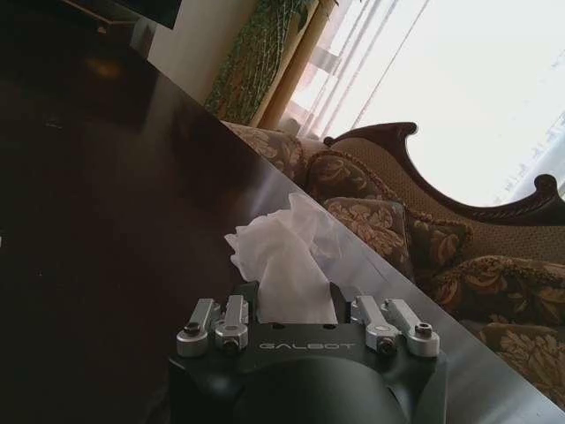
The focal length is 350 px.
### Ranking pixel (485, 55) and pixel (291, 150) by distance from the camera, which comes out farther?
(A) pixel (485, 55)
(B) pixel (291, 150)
(A) pixel (485, 55)

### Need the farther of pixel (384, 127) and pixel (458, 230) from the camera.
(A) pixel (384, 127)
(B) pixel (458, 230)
(A) pixel (384, 127)

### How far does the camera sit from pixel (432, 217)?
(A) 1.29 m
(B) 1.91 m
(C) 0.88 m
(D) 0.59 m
(A) 1.29 m

